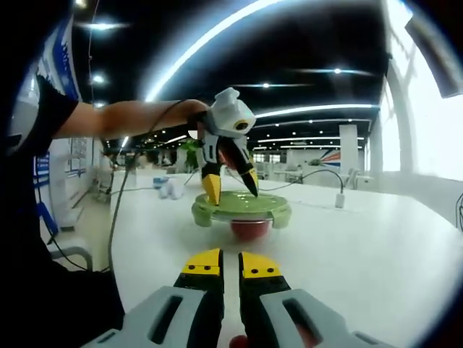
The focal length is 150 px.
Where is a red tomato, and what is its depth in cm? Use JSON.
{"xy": [248, 229], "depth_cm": 25.5}
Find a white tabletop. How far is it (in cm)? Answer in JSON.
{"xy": [348, 253], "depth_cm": 18.8}
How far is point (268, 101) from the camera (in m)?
3.794
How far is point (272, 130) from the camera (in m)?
5.288
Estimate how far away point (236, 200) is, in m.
0.274
